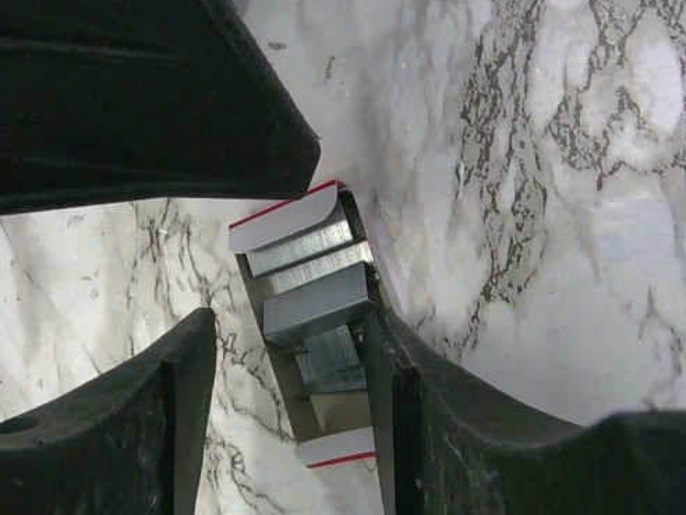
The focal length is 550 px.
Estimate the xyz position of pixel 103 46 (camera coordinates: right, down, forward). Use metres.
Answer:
(-0.034, -0.030, 0.075)

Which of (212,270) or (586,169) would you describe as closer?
(586,169)

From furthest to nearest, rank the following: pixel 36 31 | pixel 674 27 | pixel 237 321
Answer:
pixel 237 321, pixel 674 27, pixel 36 31

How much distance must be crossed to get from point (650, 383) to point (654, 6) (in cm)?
8.5

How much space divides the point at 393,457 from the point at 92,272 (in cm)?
14.5

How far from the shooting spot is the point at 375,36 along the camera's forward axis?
0.151 meters

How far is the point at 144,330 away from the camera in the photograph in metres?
0.192

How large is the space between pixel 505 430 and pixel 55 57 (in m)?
0.077

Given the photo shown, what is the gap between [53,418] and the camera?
0.076m

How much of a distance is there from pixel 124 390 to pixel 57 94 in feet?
0.154

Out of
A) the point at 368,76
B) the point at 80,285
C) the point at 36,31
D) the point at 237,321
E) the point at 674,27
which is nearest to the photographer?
the point at 36,31

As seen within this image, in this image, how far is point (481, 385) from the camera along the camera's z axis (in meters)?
0.092

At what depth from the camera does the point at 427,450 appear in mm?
78

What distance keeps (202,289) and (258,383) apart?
3.6 centimetres

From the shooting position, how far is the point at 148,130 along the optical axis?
0.279ft

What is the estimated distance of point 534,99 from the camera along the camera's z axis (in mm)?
135

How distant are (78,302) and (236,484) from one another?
9.2cm

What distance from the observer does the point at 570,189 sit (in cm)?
13.3

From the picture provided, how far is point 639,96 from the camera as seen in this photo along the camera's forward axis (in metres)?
0.126

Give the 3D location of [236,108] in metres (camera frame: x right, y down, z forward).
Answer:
(-0.018, -0.025, 0.090)

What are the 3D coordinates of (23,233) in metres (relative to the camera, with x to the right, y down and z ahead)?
(-0.131, -0.010, 0.217)

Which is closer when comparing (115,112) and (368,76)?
(115,112)
